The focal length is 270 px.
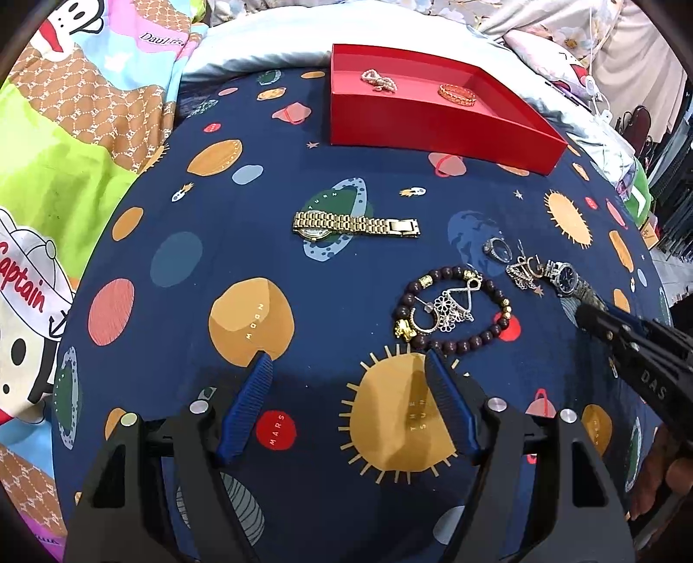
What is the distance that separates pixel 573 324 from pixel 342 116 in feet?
0.767

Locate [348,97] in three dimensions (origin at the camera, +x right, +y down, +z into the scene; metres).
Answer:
(0.001, -0.135, 0.162)

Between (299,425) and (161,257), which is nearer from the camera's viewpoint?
(299,425)

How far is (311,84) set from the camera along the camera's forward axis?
283 millimetres

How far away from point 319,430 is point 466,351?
0.084 m

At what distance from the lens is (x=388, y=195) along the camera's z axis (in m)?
0.179

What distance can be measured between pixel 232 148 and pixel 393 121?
14.2cm

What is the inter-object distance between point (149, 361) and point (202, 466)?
0.327ft

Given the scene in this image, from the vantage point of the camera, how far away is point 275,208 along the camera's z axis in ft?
0.550

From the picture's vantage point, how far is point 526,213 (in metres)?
0.184

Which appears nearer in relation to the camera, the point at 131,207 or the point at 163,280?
the point at 163,280

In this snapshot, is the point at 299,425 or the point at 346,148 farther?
the point at 346,148

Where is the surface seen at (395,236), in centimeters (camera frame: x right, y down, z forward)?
(3.0, -2.8, 16.2)

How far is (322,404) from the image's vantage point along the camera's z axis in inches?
4.50

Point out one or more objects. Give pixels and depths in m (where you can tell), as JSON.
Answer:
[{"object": "orange bracelet", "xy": [457, 93]}, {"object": "dark bead bracelet", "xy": [454, 309]}, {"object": "red tray", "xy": [433, 125], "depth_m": 0.183}, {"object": "gold watch", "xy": [355, 225], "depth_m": 0.162}]

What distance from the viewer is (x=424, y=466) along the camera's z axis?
0.101 meters

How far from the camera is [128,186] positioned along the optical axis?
220 millimetres

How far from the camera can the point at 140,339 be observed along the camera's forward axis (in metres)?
0.119
